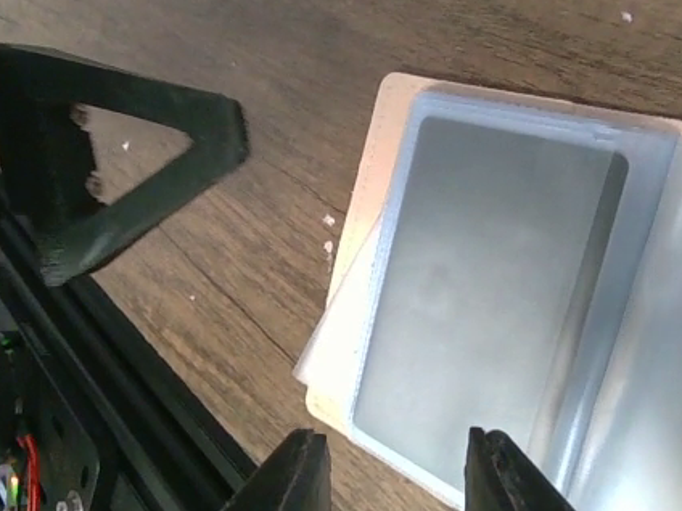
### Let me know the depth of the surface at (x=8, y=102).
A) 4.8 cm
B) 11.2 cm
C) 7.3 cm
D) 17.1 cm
D

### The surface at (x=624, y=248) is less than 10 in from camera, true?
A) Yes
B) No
A

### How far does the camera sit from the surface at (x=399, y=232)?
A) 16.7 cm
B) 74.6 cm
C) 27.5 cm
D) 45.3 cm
A

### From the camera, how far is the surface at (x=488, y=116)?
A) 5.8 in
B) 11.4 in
A

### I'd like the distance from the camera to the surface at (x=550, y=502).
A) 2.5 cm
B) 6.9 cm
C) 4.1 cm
B

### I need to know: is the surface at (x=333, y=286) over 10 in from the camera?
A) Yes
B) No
B

